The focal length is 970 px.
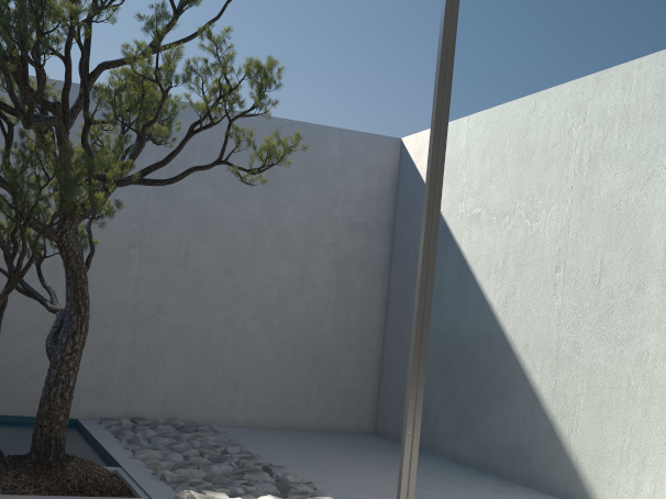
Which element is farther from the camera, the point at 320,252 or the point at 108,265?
the point at 320,252

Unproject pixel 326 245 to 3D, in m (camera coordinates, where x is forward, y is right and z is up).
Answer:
(8.82, -0.05, 0.03)

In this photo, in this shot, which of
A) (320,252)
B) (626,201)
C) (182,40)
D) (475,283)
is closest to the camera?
(475,283)

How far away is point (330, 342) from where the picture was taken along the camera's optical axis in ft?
28.9

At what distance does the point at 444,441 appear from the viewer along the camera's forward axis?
8.67 ft

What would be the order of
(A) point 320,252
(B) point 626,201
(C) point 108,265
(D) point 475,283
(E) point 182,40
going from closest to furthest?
(D) point 475,283
(B) point 626,201
(E) point 182,40
(C) point 108,265
(A) point 320,252

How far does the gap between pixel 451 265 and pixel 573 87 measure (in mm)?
645

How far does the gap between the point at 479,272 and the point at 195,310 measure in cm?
590

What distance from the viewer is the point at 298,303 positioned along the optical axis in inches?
343

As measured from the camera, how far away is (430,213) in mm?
2637

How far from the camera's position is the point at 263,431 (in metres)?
8.28

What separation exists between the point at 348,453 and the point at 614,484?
4.66 meters

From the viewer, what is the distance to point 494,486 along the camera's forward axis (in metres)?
2.69

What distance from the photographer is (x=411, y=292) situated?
8542mm

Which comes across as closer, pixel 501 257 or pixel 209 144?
pixel 501 257

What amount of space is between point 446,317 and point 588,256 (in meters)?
0.49

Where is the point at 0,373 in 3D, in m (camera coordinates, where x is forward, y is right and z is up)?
(7.76, -2.68, -1.00)

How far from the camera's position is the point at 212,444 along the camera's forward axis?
6.97 metres

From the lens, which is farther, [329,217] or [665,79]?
[329,217]

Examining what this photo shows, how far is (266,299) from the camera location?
859cm

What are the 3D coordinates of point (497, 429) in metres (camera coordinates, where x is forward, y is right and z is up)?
(2.70, 0.46, -0.50)

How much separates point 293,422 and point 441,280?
20.3 feet

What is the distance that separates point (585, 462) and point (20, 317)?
6.00 m
